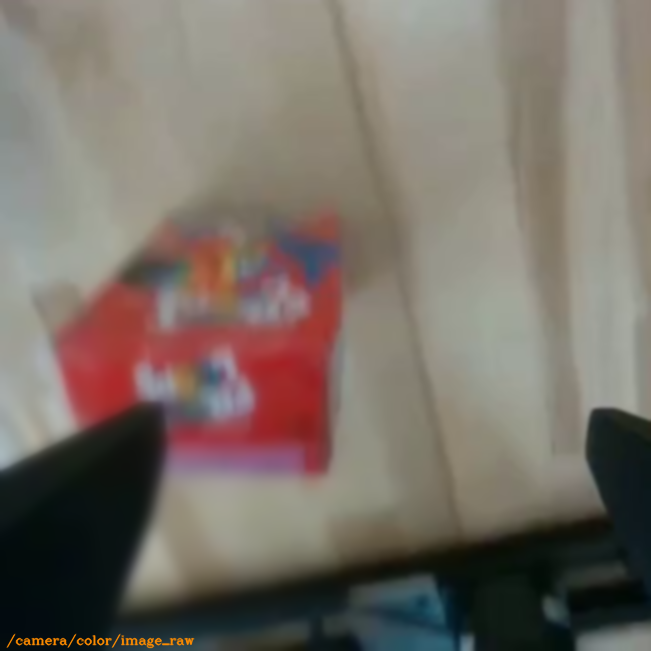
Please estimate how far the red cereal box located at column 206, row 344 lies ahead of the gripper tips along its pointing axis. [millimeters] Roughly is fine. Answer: 41 mm.
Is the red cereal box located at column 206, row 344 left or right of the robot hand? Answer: Left.
